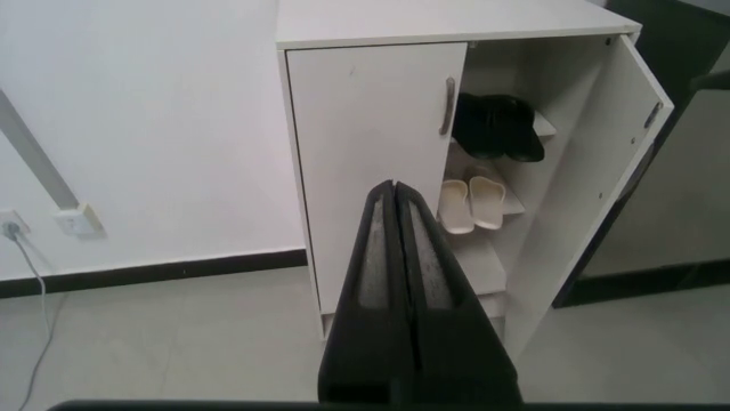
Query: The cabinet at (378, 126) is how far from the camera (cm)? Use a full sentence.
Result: The camera is separated from the cabinet at (378, 126) by 51.5 cm.
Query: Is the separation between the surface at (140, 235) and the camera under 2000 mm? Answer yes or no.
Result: yes
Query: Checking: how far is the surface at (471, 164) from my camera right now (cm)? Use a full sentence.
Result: The surface at (471, 164) appears at a camera distance of 88.8 cm.
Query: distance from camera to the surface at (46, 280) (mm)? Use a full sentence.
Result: Relative to the camera, the surface at (46, 280) sits at a depth of 970 mm.
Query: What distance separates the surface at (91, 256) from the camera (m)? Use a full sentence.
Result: Along the camera's viewing axis, the surface at (91, 256) is 0.942 m out.
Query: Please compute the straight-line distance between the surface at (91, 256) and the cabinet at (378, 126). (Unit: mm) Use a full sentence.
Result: Measured point to point, the surface at (91, 256) and the cabinet at (378, 126) are 860 mm apart.
